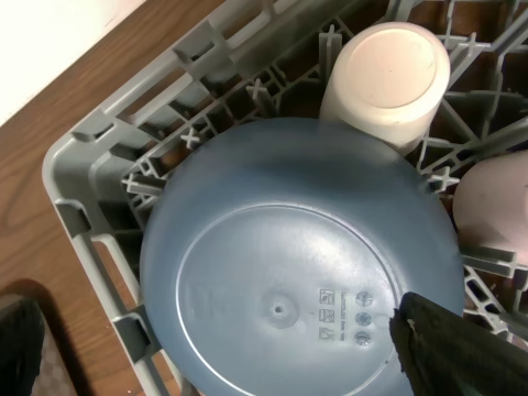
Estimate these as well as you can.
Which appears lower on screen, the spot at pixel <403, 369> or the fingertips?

the spot at pixel <403, 369>

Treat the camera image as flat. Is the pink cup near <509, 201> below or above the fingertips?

above

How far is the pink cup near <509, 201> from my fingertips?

18 centimetres

